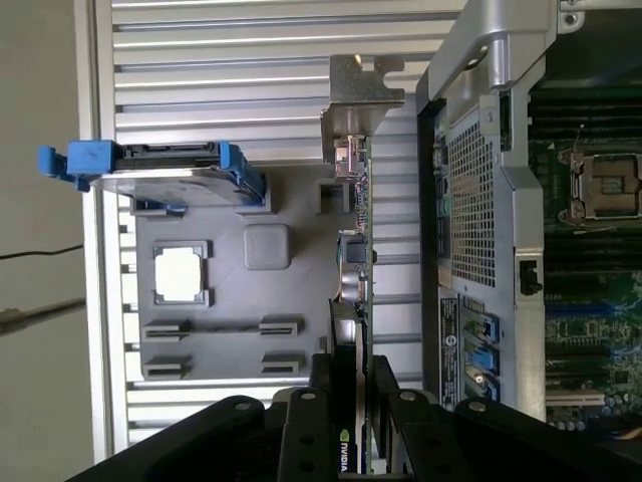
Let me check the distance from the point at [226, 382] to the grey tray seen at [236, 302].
0.082 m
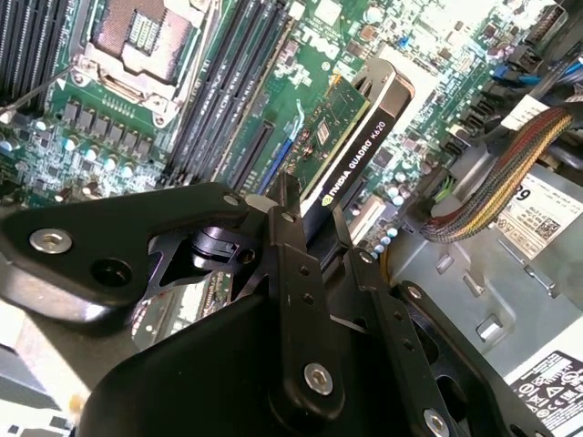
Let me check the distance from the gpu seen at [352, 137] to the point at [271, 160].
0.150 m
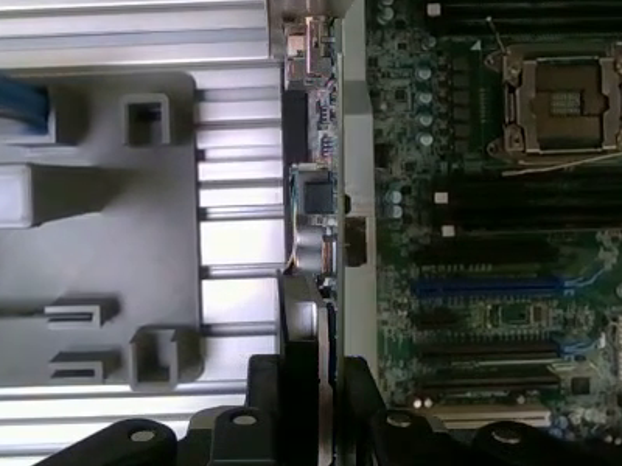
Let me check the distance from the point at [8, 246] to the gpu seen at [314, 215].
0.300 m
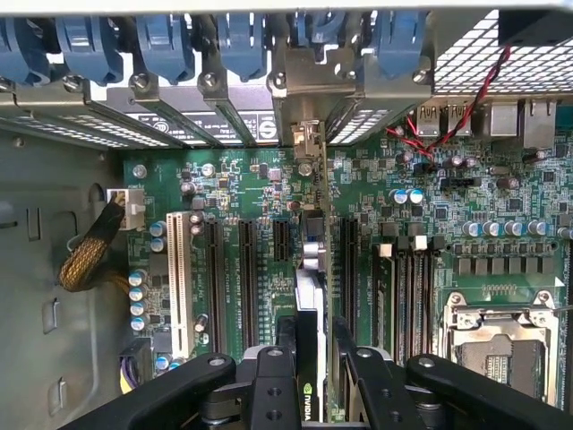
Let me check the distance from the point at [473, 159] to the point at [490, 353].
0.122 m
